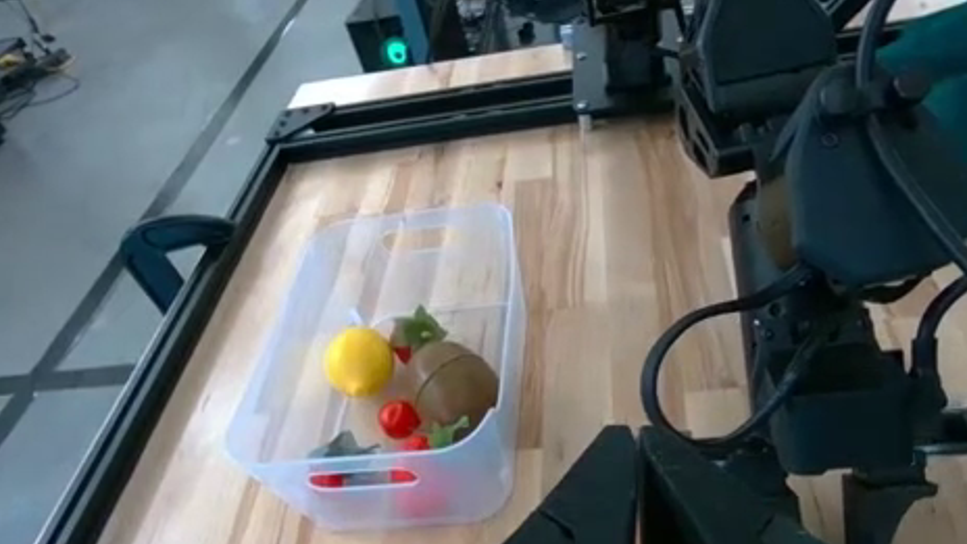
How far off is the brown fruit at (457, 382) from the hand's fingertips?

Around 11.9 inches, I'd say.

left or right for the lemon at (359, 355)

Left, I think.

Project the fingertip-to-lemon at (359, 355) vector onto the approach axis: how long is it?

Around 11.6 inches forward.

